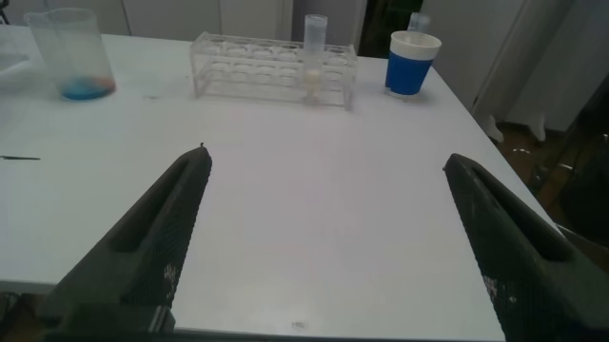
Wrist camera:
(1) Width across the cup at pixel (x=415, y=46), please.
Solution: 6.1 cm
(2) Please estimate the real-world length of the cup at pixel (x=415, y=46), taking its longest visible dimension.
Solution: 9.8 cm
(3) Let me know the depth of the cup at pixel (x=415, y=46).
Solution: 45.4 cm
